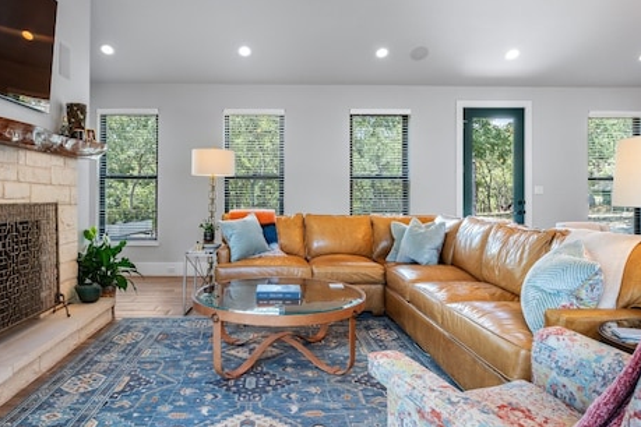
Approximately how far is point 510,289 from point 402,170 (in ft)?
10.2

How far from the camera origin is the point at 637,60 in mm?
5475

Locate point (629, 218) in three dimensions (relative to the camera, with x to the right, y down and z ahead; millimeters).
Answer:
(4152, 55, 6145)

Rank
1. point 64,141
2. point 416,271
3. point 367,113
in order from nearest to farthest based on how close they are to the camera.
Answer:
1. point 64,141
2. point 416,271
3. point 367,113

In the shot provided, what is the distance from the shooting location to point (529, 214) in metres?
5.88

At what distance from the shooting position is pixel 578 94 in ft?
19.4

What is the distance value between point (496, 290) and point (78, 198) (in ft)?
11.0

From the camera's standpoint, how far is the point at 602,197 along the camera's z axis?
605cm

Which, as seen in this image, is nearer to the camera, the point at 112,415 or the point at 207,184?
the point at 112,415

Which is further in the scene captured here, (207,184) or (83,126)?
(207,184)

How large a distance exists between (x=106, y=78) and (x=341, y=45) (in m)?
3.03

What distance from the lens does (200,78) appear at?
5.18 m

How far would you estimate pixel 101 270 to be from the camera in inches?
129

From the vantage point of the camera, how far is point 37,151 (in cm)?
267

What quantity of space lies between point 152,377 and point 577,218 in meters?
5.81

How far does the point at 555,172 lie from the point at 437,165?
1571 mm

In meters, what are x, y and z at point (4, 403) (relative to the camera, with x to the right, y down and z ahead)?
(-1.60, 0.97, 1.95)

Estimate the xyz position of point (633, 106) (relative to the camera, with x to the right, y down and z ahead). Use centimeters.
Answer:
(417, -145, 605)

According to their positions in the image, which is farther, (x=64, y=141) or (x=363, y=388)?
(x=64, y=141)

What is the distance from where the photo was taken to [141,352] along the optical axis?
2.69 m

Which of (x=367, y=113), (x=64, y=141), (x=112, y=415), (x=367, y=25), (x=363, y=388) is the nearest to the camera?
(x=112, y=415)

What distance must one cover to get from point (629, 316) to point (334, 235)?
2632 millimetres

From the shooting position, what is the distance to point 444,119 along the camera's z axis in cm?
572
